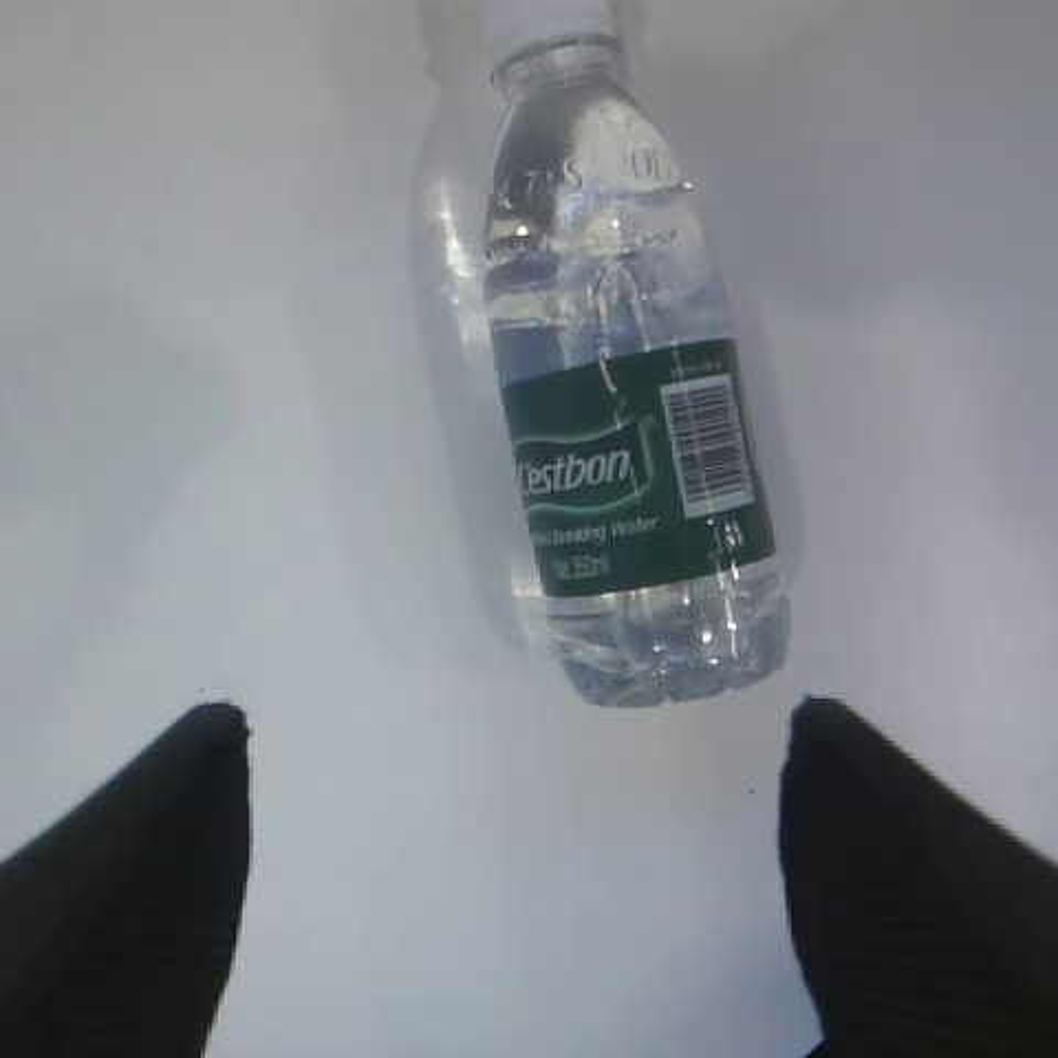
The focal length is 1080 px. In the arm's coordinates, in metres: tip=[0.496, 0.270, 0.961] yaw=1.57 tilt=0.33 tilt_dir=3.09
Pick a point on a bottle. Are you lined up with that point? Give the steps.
Bottle: at (605, 287)
Spot straight below the gripper: (494, 577)
Offset right in the image ≈ 0.026 m
Offset up in the image ≈ 0.076 m
Image right, in the arm's axes = (cos(yaw), sin(yaw)) = (cos(1.57), sin(1.57)) = (0.001, 1.000)
Image up, in the arm's axes = (-sin(yaw), cos(yaw)) = (-1.000, 0.001)
Move = offset right × image right + offset up × image up = 0.026 × (0.001, 1.000) + 0.076 × (-1.000, 0.001) = (-0.076, 0.026) m
Goal = tip + move = (0.496, 0.270) + (-0.076, 0.026) = (0.420, 0.296) m
Length of the move = √((-0.076)² + 0.026²) = 0.080 m
Lined up (within 0.02 m)? 0.080 ≥ 0.02, so no
